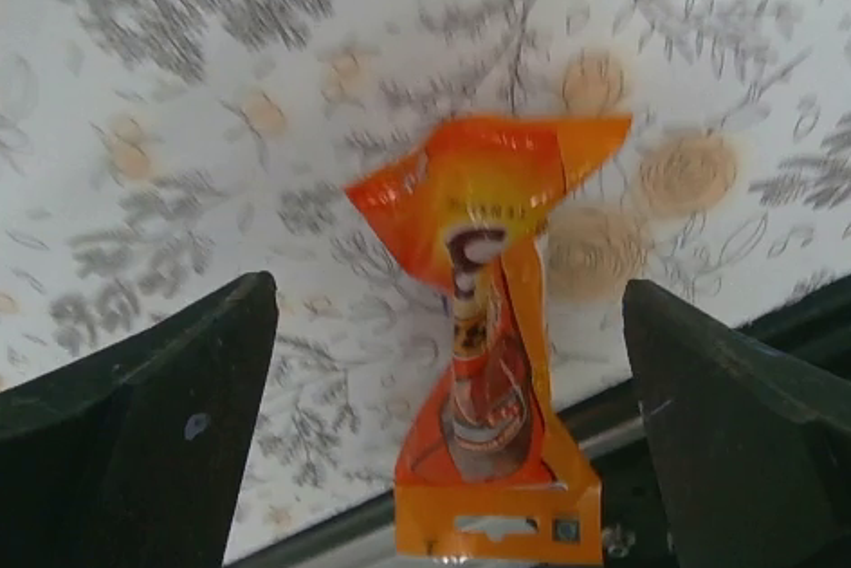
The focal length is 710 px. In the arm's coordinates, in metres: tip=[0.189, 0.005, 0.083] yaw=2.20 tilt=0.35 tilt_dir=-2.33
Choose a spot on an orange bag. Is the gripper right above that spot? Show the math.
Orange bag: at (458, 208)
Spot straight below the gripper: (455, 232)
Error right in the image ≈ 0.001 m
Error up in the image ≈ 0.004 m
Image right, in the arm's axes = (cos(yaw), sin(yaw)) = (cos(2.20), sin(2.20)) = (-0.589, 0.808)
Image up, in the arm's axes = (-sin(yaw), cos(yaw)) = (-0.808, -0.589)
Move = error right × image right + error up × image up = 0.001 × (-0.589, 0.808) + 0.004 × (-0.808, -0.589) = (-0.004, -0.002) m
New position = tip + move = (0.189, 0.005) + (-0.004, -0.002) = (0.185, 0.003) m
Distance to move = √((-0.004)² + (-0.002)²) = 0.004 m
Lined up (within 0.02 m)? 0.004 < 0.02, so yes
